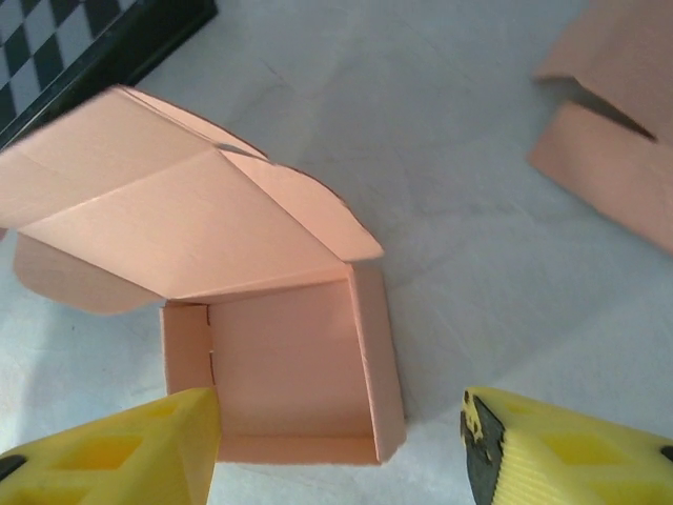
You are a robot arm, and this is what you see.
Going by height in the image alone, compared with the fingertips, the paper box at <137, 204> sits higher.
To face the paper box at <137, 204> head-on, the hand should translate 8.8 cm to the left and 1.2 cm up.
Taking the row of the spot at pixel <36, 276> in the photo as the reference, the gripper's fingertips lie below it.
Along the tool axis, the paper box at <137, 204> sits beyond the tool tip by 10.4 cm.
